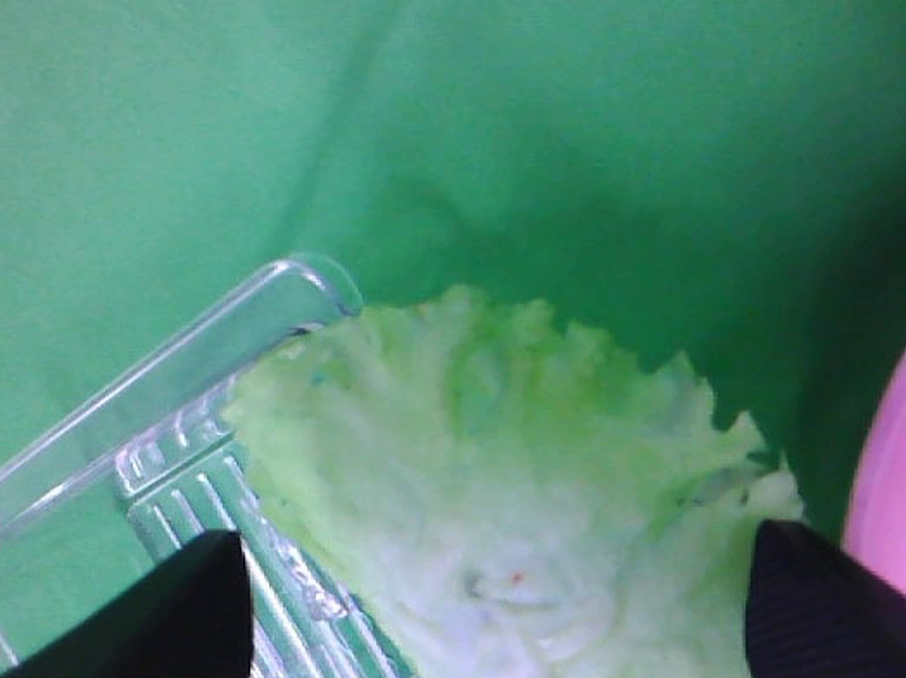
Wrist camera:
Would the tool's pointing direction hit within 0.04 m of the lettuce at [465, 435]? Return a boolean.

True

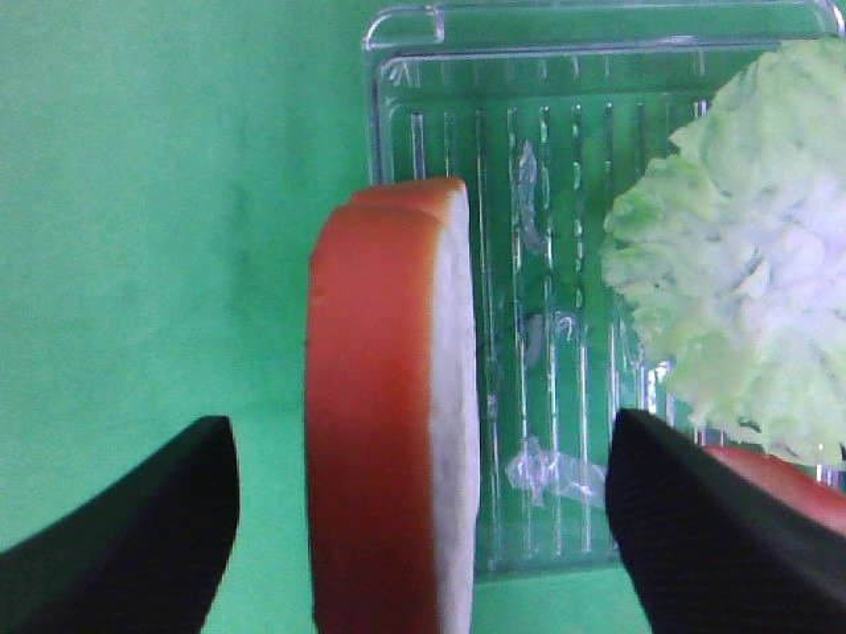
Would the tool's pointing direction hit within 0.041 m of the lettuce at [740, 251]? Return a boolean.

False

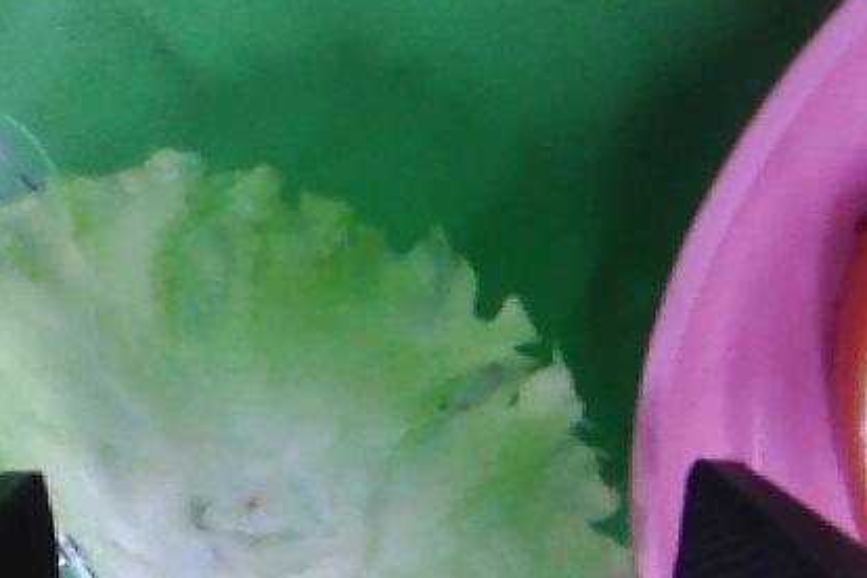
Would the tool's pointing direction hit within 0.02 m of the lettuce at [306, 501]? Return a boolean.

True

